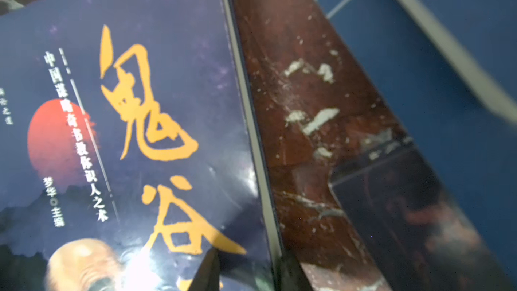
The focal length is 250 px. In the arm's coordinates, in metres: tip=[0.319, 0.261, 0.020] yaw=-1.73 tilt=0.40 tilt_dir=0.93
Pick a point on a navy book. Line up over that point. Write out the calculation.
Navy book: pixel (90, 94)
Spot straight below the gripper: (249, 260)
Error right in the image ~ -0.058 m
Error up in the image ~ 0.059 m
Image right, in the arm's axes = (cos(yaw), sin(yaw)) = (cos(-1.73), sin(-1.73)) = (-0.159, -0.987)
Image up, in the arm's axes = (-sin(yaw), cos(yaw)) = (0.987, -0.159)
Move = error right * image right + error up * image up = -0.058 * (-0.159, -0.987) + 0.059 * (0.987, -0.159) = (0.067, 0.048) m
Goal = tip + move = (0.319, 0.261) + (0.067, 0.048) = (0.386, 0.309) m
Length of the move = sqrt(0.067**2 + 0.048**2) = 0.082 m
Lined up before moving (within 0.02 m)? 0.082 >= 0.02, so no
